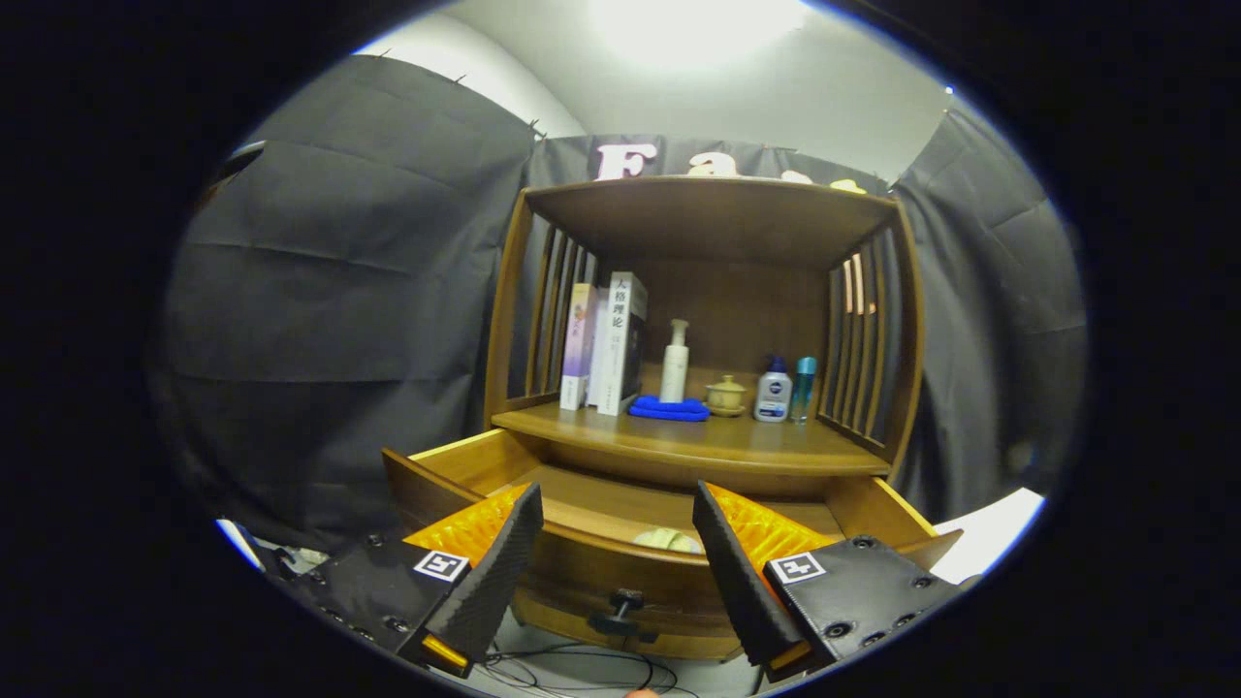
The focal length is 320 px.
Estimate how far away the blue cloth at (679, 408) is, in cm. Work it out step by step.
Real size ~ 12.9 cm
Edges: (632, 405), (708, 411)
Size in pixels = sqrt((708 - 632)**2 + (411 - 405)**2) = 76 px
Distance = focal length * real size / size in pixels = 320 * 12.9 / 76 = 54.3 cm
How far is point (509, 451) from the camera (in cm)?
41.3
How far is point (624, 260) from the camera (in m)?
0.71
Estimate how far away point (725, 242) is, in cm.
54.4
